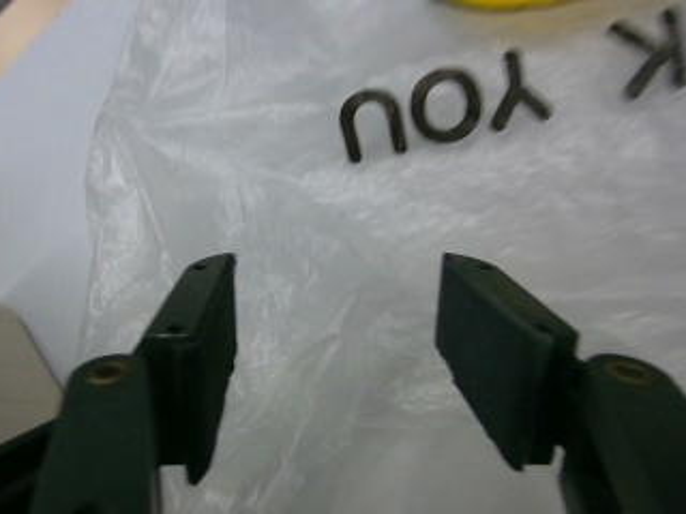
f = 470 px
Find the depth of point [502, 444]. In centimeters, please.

It's 8.5 cm away.

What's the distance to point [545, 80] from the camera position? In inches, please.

Maybe 7.7 in.

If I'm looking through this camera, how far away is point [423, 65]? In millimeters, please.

The camera is 209 mm from point [423, 65].

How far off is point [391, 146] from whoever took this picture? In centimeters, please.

Estimated at 19.9 cm.

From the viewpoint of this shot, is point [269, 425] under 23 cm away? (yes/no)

Yes.

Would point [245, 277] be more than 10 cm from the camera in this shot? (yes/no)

Yes.

